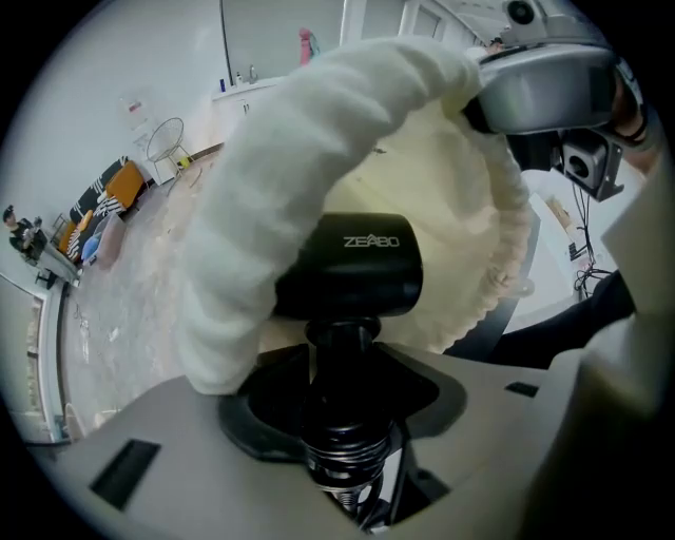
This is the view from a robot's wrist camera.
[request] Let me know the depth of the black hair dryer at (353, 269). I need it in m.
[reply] 0.089
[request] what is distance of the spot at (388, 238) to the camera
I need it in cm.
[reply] 9.4
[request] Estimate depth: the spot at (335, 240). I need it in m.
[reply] 0.092
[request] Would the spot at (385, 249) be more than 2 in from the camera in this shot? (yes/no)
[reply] yes
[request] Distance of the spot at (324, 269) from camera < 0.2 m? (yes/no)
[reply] yes
